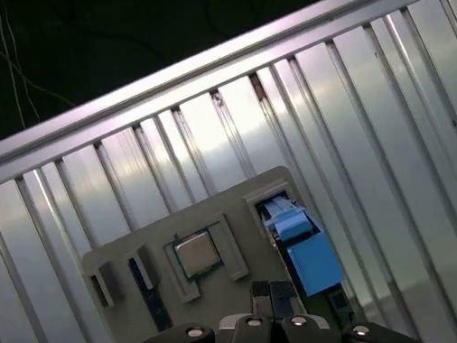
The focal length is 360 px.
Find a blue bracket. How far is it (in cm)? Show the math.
Pixel: (304, 237)
Edges: (287, 251), (323, 229)
Size in the image = sqrt((323 - 287)**2 + (251 - 229)**2) = 42 px
True size ~ 2.1 cm
Depth = focal length * true size / size in the image = 360 * 2.1 / 42 = 18.0 cm
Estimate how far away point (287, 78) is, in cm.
34.1
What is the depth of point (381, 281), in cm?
33.6
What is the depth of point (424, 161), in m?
0.34
